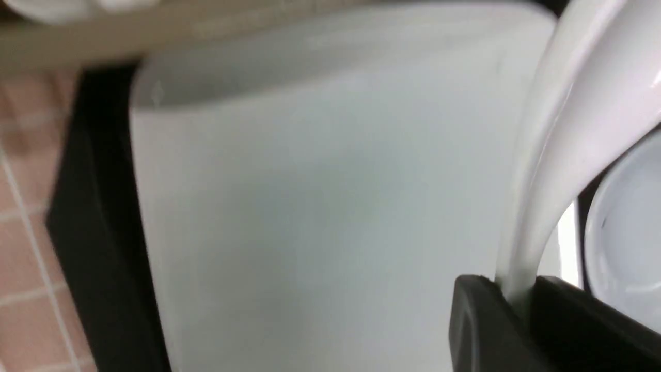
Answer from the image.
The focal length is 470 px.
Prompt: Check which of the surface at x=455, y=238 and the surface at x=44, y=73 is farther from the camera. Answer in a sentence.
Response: The more distant is the surface at x=455, y=238.

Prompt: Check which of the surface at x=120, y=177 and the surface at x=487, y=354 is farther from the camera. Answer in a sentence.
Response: The more distant is the surface at x=120, y=177.

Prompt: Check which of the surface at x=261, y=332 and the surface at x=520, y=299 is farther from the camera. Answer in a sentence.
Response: The more distant is the surface at x=261, y=332.

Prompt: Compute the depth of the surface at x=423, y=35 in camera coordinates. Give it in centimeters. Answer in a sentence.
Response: I'd say 24.9 cm.

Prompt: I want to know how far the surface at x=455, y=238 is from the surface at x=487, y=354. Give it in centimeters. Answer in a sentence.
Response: I'd say 18.4 cm.

